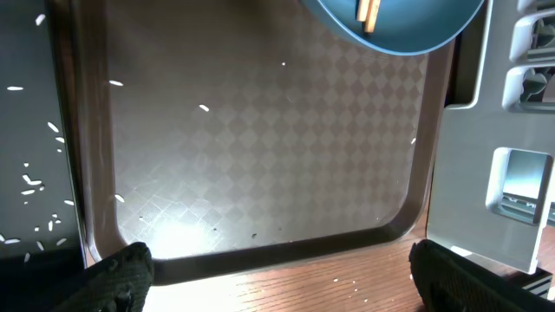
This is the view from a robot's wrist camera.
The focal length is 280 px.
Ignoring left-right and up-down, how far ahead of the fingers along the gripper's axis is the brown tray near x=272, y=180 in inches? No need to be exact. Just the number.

5

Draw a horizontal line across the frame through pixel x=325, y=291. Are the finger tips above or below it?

above

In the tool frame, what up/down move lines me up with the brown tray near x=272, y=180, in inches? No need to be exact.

down 2

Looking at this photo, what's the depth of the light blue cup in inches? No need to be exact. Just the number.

9

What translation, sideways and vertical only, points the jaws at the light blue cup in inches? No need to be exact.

right 5, up 3

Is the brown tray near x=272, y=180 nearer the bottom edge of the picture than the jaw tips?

no

